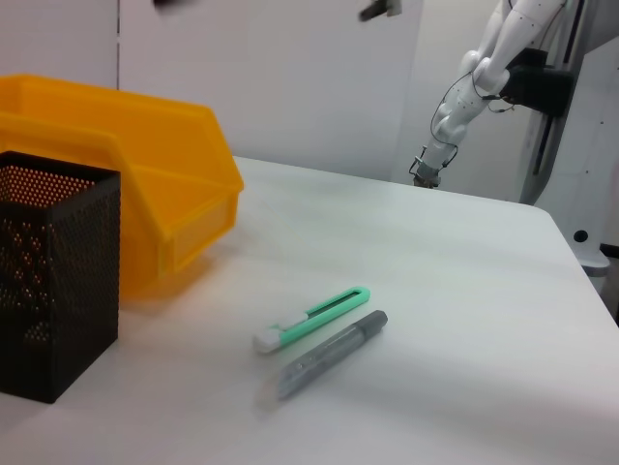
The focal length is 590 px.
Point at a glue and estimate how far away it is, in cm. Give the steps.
Position in the image: (334, 353)
Endpoints: (320, 344), (335, 364)
Size in pixels = √((335 − 320)² + (364 − 344)²) = 25 px
Physical size ≈ 1.6 cm
Depth = focal length × physical size ÷ size in pixels = 590 × 1.6 ÷ 25 = 37.8 cm
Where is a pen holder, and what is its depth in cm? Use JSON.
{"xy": [48, 275], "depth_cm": 28.3}
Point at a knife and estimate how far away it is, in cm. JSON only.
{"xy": [313, 318], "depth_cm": 40.2}
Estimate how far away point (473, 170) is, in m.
2.359
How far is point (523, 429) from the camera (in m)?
0.337
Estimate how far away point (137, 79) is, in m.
0.829
